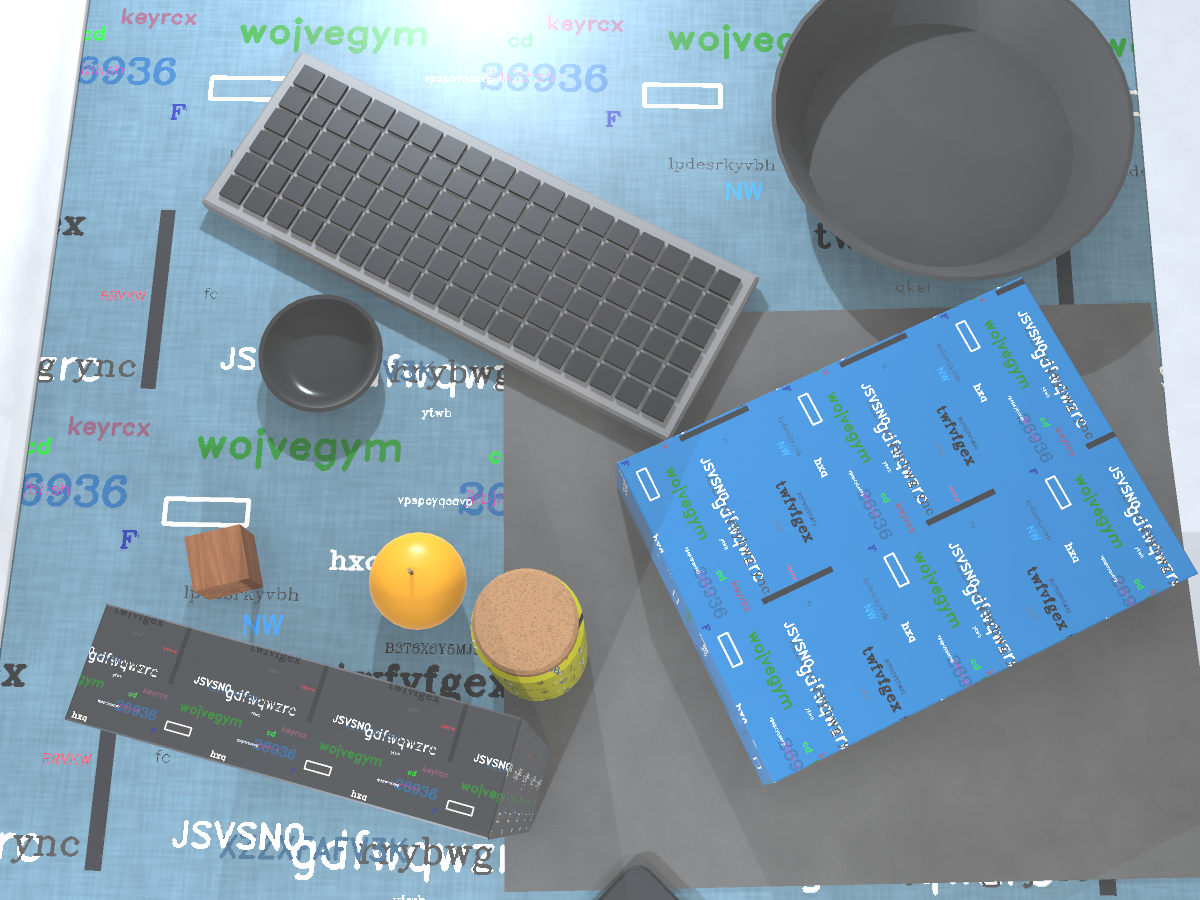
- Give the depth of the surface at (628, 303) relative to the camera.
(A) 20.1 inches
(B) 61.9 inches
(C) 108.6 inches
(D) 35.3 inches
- D
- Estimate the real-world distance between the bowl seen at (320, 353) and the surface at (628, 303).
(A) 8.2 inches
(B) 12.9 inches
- A
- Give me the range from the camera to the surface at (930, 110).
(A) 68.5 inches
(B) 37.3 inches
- B
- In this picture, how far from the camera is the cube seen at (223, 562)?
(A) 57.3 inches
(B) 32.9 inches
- B
